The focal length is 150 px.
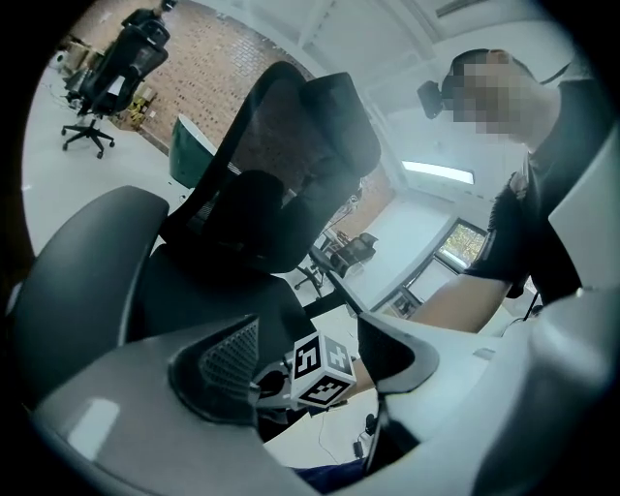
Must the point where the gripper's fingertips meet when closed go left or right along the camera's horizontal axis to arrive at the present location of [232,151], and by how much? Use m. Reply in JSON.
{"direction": "left", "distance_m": 0.185}

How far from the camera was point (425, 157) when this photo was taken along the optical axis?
6.228 ft

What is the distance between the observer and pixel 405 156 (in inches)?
88.86

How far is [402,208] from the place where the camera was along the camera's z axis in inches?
111.34

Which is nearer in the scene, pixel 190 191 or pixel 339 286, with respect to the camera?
pixel 339 286

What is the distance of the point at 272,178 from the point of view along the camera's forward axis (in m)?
0.373

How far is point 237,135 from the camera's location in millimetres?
259

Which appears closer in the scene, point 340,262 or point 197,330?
point 197,330

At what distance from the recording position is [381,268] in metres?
2.553

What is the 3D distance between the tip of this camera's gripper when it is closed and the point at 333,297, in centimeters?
42.2

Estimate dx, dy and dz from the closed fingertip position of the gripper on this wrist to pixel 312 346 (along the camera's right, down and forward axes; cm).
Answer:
(-0.6, 9.0, 7.6)

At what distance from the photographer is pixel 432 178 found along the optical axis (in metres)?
2.172

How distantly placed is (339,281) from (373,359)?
0.415m

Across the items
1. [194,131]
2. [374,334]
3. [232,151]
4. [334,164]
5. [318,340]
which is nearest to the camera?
[374,334]

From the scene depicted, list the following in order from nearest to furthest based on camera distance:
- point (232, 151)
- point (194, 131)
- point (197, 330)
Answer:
1. point (197, 330)
2. point (232, 151)
3. point (194, 131)

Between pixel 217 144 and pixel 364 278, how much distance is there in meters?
3.398

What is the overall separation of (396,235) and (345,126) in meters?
2.771

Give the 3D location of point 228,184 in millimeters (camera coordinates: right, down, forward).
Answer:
(-198, -148, 306)

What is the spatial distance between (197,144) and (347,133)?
1791mm

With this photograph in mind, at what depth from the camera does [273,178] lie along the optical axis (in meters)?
0.374

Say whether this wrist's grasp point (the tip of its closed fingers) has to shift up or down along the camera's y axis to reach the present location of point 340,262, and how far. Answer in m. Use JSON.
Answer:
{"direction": "down", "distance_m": 0.139}

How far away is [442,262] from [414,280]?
0.600 meters

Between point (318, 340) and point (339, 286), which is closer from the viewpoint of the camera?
point (318, 340)

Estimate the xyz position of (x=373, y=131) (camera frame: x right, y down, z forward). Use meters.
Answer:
(0.223, -0.415, 0.422)

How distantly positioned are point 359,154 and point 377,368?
1.806ft

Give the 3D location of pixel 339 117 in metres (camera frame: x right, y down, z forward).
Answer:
(0.083, -0.382, 0.346)

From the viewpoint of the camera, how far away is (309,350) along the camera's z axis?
184mm
